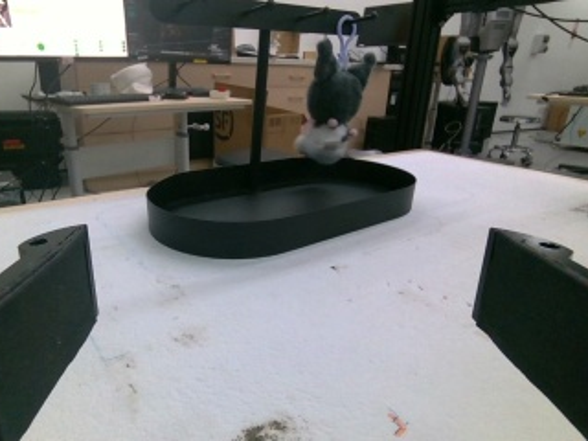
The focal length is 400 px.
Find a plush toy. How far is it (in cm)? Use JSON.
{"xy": [335, 94], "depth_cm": 43.2}
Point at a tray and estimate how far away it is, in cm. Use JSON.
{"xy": [239, 212], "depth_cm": 40.0}
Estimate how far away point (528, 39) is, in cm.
438.5
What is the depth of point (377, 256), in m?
0.315
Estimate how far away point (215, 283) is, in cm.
26.9
